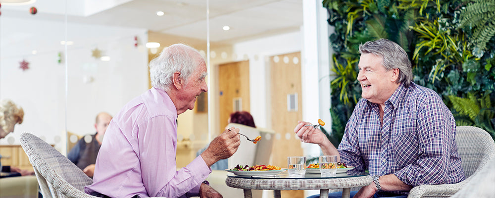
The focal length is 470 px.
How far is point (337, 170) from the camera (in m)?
2.06
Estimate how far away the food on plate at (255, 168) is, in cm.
204.9
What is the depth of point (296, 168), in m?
1.99
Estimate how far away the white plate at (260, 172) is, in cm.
197.9
